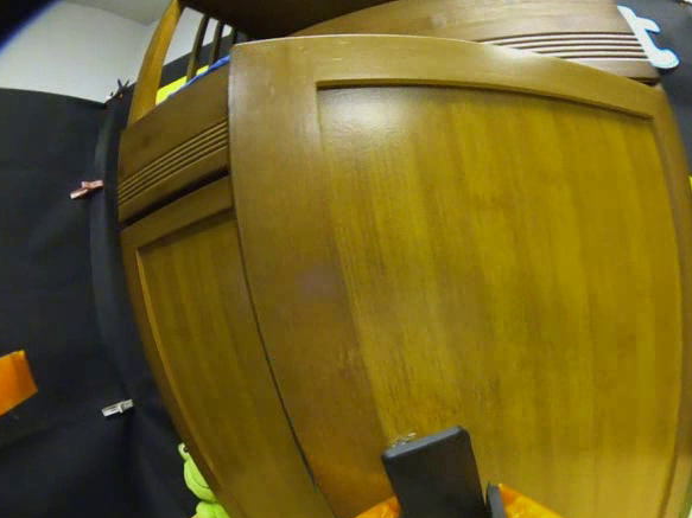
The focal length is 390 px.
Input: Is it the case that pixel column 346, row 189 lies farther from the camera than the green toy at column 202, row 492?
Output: No.
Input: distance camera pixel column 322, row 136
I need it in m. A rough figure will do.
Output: That's 0.14 m.
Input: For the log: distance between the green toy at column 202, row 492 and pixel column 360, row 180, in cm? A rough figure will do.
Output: Around 67 cm, point to point.
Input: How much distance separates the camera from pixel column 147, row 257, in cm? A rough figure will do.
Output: Depth: 39 cm.
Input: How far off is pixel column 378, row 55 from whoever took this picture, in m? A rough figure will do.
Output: Somewhere near 0.14 m.
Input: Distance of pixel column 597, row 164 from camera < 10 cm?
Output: No.
